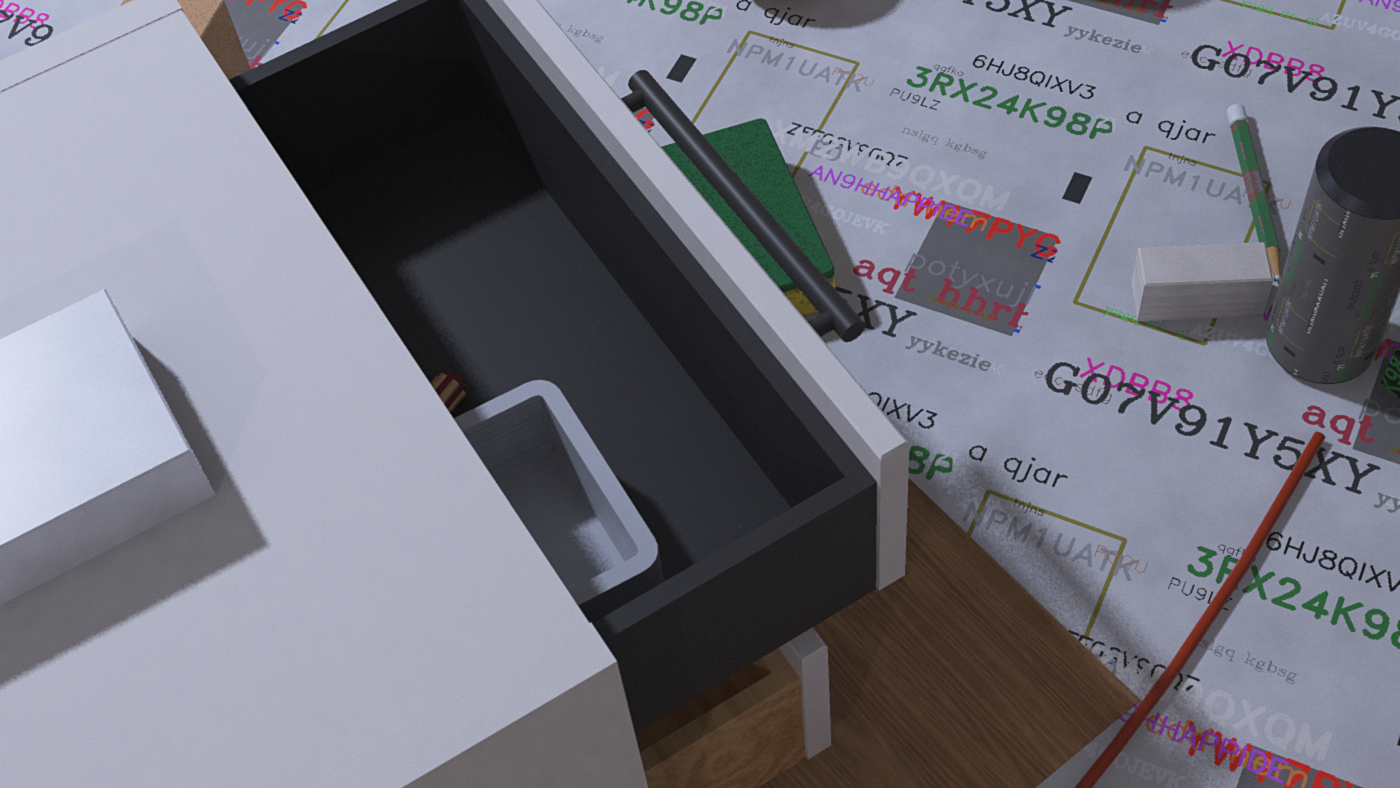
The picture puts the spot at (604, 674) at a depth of twenty-three inches.
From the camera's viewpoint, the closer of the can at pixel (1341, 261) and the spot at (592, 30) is the can at pixel (1341, 261).
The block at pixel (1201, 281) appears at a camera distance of thirty-six inches.
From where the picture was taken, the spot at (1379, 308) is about thirty-four inches away.
